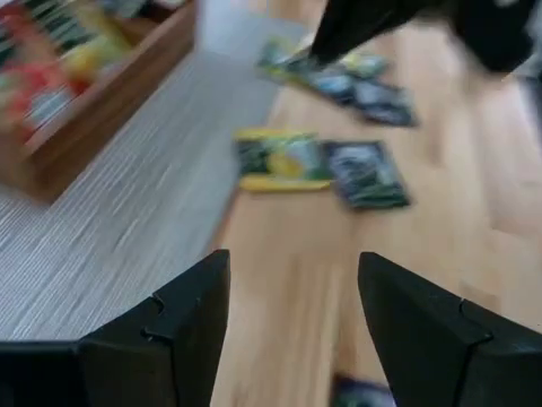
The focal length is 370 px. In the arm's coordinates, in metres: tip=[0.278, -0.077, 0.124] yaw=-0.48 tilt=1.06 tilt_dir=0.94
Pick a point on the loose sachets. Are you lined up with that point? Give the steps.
Loose sachets: pixel (278, 158)
Where the gripper would land if it went straight down: (230, 381)
Offset right in the picture ≈ 0.027 m
Offset up in the picture ≈ 0.175 m
Picture right, in the arm's axes = (cos(yaw), sin(yaw)) = (cos(-0.48), sin(-0.48)) = (0.887, -0.462)
Picture up, in the arm's axes = (-sin(yaw), cos(yaw)) = (0.462, 0.887)
Move = offset right × picture right + offset up × picture up = 0.027 × (0.887, -0.462) + 0.175 × (0.462, 0.887) = (0.105, 0.143) m
Target = tip + move = (0.278, -0.077) + (0.105, 0.143) = (0.383, 0.066) m
Distance to move = √(0.105² + 0.143²) = 0.177 m
Lined up (within 0.02 m)? 0.177 ≥ 0.02, so no
